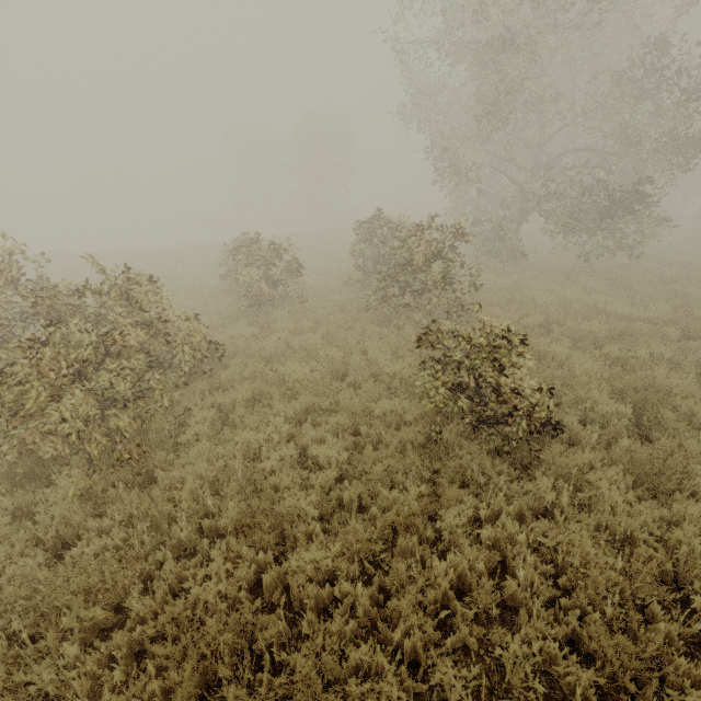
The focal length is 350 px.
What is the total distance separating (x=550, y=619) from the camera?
3.36m

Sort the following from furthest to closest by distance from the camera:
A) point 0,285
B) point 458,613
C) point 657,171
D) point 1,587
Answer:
1. point 657,171
2. point 0,285
3. point 1,587
4. point 458,613

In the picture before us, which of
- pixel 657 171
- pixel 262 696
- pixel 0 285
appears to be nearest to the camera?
pixel 262 696

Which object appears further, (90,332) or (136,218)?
(136,218)

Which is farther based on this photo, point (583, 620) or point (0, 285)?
point (0, 285)

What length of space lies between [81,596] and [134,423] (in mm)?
2022

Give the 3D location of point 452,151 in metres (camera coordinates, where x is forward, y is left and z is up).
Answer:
(14.05, -4.11, 7.97)

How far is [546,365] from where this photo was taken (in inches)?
315

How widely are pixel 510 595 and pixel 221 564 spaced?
3062mm

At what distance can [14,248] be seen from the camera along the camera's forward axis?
631 centimetres

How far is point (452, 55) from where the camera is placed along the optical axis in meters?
14.1

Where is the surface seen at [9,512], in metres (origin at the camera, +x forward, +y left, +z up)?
(4.57, 4.45, -2.10)

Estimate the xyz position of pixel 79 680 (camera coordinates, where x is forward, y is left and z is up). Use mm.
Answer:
(2961, 2290, -2790)

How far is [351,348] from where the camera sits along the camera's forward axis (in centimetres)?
867

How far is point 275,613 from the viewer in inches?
137

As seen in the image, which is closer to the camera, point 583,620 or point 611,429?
point 583,620

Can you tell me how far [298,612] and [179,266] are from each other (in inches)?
734

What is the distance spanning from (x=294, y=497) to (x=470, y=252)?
57.0 ft

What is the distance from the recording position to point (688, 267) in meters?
14.7

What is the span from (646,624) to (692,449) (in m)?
2.58
